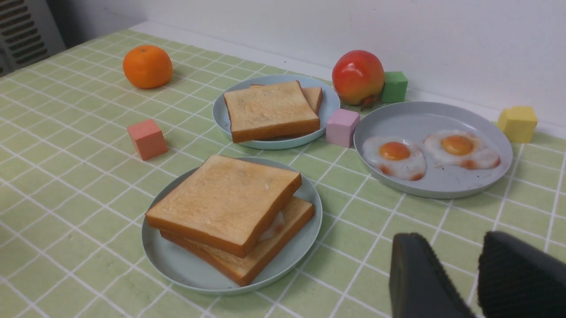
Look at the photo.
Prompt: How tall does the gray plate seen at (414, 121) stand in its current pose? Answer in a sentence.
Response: Its top is 0.8 inches up.

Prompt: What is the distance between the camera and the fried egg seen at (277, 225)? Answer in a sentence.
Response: I'd say 15.8 inches.

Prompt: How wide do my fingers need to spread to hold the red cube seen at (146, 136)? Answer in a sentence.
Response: I'd say 1.5 inches.

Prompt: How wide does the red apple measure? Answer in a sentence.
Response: It measures about 3.0 inches.

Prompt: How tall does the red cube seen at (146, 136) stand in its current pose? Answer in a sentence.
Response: It's 1.4 inches tall.

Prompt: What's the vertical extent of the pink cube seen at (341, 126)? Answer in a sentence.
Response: It's 1.5 inches tall.

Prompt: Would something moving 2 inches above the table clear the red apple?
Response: no

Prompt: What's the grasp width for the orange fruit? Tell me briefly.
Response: Roughly 3.1 inches.

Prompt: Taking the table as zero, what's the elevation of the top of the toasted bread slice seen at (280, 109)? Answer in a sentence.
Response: Its top is 1.5 inches up.

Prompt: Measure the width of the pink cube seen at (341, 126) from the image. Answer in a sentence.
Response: I'd say 1.4 inches.

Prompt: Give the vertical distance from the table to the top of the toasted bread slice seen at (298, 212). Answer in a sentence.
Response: It reaches 0.9 inches.

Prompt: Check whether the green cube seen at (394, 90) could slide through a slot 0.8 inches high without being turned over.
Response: no

